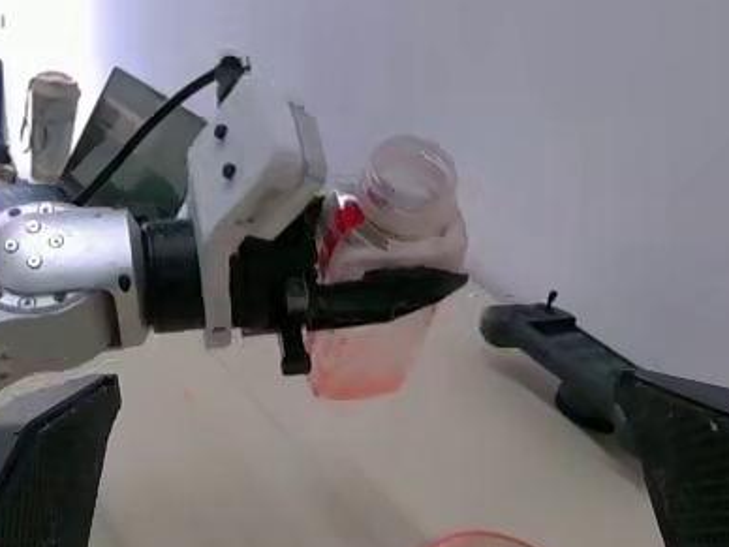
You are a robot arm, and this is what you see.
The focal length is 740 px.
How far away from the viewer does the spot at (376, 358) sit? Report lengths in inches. 13.5 in.
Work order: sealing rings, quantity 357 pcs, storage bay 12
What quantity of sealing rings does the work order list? The work order lists 357 pcs of sealing rings.
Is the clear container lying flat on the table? No, it is being held up by another robot arm's gripper.
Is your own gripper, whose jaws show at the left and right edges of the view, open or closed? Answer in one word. Open
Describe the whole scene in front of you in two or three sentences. A white and silver robot arm with a black gripper reaches in from the left and holds a clear, open-topped container with a reddish tint above a pale tan table. A dark device with a small knob on top sits on the right, and some boxy objects stand in the background on the left near a plain, light wall. The dark jaws of my own gripper are visible at both sides of the view.
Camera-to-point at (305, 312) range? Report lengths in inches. It's 11.5 in away.
